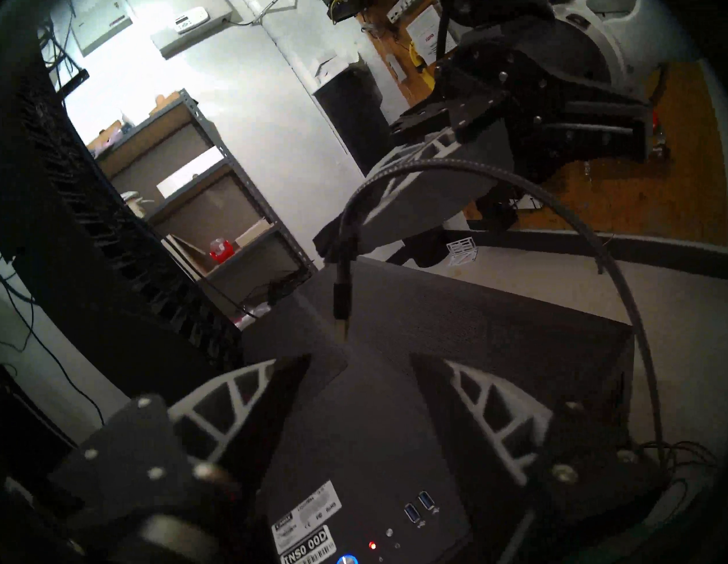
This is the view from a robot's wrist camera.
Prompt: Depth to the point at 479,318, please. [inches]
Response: 11 in

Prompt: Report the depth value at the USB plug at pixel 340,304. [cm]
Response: 11 cm

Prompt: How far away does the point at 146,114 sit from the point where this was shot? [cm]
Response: 125 cm

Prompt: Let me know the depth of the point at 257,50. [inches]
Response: 56 in

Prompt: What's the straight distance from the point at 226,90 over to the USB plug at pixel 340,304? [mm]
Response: 1849 mm

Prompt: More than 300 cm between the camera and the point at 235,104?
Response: no

